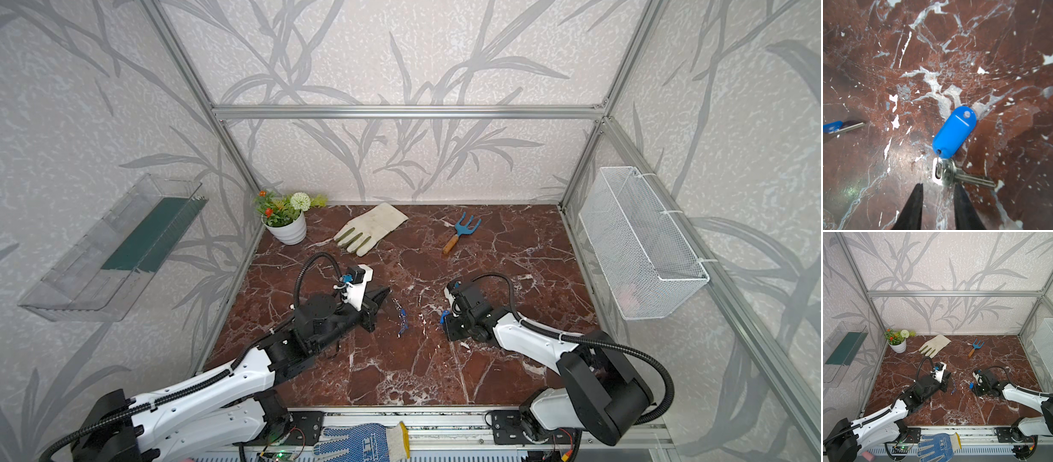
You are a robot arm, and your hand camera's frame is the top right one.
(1) Between the key @ (968, 178) and the spot at (908, 76), how far is it in cm?
Solution: 10.7cm.
(2) Between the spot at (879, 110) and the spot at (927, 12), how far is it in cm?
Solution: 10.6cm.
(3) Between the spot at (933, 21) and the spot at (894, 103), how far is it in cm?
Solution: 8.4cm.
(4) Between the spot at (863, 205) and the spot at (974, 34), how far is it in cm?
Solution: 20.1cm.
(5) Tell me how far into the scene the spot at (908, 76) sits, measured from the camera. [cm]
Solution: 13.2cm.
(6) Tell me how far into the scene the key @ (968, 178) sits, measured from the camera. [cm]
Solution: 11.2cm.
(7) What's the depth to the spot at (974, 34) in cm?
Solution: 11.4cm.
